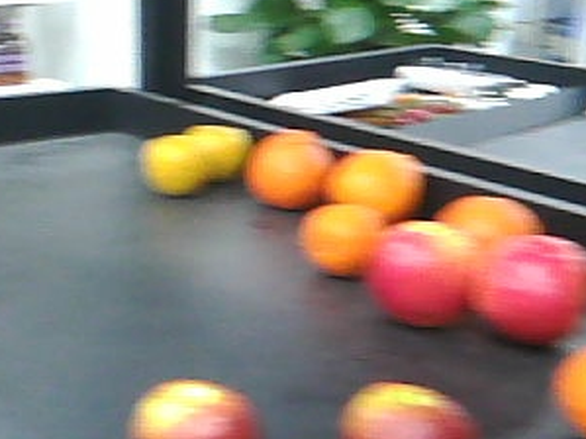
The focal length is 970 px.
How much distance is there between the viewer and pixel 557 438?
71.7 centimetres

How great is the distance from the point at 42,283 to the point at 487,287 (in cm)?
40.9

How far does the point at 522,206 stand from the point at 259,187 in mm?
307

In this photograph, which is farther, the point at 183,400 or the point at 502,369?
the point at 502,369

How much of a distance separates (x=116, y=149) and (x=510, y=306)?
0.763 meters

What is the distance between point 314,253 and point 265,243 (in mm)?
104

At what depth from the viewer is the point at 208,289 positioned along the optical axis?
0.935 metres

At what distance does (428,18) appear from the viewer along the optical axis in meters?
2.918

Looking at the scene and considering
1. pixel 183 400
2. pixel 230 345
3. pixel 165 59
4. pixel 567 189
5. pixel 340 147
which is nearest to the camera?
pixel 183 400

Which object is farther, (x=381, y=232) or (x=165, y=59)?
(x=165, y=59)

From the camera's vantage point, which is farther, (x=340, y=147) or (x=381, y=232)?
(x=340, y=147)

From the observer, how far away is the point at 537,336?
84.1cm

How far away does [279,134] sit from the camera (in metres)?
1.287

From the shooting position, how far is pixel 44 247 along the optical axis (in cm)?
100.9

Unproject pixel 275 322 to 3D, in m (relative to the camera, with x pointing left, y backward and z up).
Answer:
(0.016, -0.871, -0.093)

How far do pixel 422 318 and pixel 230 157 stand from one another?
1.575 feet

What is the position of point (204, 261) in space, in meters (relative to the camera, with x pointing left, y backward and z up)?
(0.092, -1.010, -0.044)

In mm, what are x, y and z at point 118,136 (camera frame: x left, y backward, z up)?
(276, -1525, 133)

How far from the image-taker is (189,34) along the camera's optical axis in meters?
1.518

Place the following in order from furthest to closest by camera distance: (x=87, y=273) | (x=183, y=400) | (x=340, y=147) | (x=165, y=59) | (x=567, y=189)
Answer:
(x=165, y=59) > (x=340, y=147) > (x=567, y=189) > (x=87, y=273) > (x=183, y=400)

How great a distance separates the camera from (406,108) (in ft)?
5.428

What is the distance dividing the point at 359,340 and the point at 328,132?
1.892ft

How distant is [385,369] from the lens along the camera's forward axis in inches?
31.42
